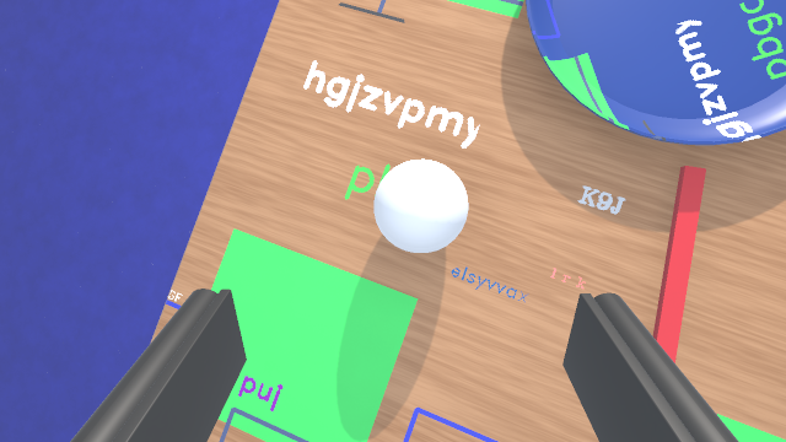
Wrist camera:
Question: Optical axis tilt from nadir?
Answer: 9°

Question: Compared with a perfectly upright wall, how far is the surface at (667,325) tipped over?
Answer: 90°

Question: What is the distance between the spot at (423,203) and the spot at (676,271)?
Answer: 0.123 meters

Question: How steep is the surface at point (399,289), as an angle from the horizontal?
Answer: 0°

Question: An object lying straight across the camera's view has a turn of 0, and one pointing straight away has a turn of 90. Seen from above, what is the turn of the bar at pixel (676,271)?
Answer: 78°

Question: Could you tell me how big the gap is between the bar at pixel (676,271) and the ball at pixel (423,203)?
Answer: 0.095 meters

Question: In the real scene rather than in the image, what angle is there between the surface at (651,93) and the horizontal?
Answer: 0°

